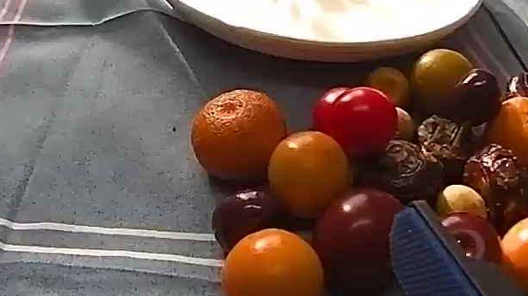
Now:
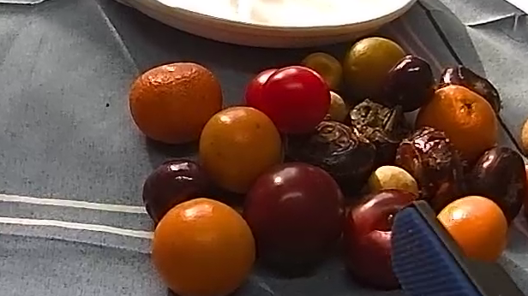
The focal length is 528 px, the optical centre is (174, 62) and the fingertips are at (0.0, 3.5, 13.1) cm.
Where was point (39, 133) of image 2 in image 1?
[106, 161]
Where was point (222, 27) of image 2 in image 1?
[286, 44]
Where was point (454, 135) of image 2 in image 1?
[521, 151]
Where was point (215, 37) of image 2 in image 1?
[279, 53]
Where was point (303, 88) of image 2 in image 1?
[370, 110]
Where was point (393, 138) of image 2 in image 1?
[460, 154]
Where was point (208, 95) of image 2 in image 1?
[273, 122]
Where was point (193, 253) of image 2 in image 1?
[263, 283]
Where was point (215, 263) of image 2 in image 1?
[284, 293]
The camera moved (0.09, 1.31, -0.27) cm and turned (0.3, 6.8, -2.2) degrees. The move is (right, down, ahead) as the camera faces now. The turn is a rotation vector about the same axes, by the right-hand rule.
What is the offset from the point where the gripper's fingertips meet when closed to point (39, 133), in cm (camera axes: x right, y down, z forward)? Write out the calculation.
Match in image 1: (106, 161)
Lens distortion: small
Corrected for the turn = (106, 161) rotated by (-0.3, -6.8, 2.2) degrees = (37, 162)
Parallax in y = 162 - 133 = 29 px
Pixels from centre = 162 - 62 = 100 px
Depth = (focal length · move down - pixels from centre · move ahead) / parallax = (528 · 1.31 - 100 · (-0.27)) / 29 = (691.68 - (-27)) / 29 = 718.68 / 29 = 24.8 cm
Right of the camera ≈ -6.5 cm
Down from the camera ≈ 3.5 cm
From the fingertips = (right, down, depth) - fingertips = (-6.5, 3.5, 24.8) - (0.0, 3.5, 13.1) = (-6.5, 0.0, 11.7) cm
If I closed now, would that point be between the fingertips? no
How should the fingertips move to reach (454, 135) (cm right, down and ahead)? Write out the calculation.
Match in image 1: (521, 151)
Lens distortion: too large to triangulate
Depth by eye ≈ 22.9 cm
Right of the camera ≈ 13.6 cm
Down from the camera ≈ 3.6 cm
From the fingertips = (right, down, depth) - fingertips = (13.6, 3.6, 22.9) - (0.0, 3.5, 13.1) = (13.6, 0.1, 9.8) cm
If I closed now, would that point be between the fingertips? no
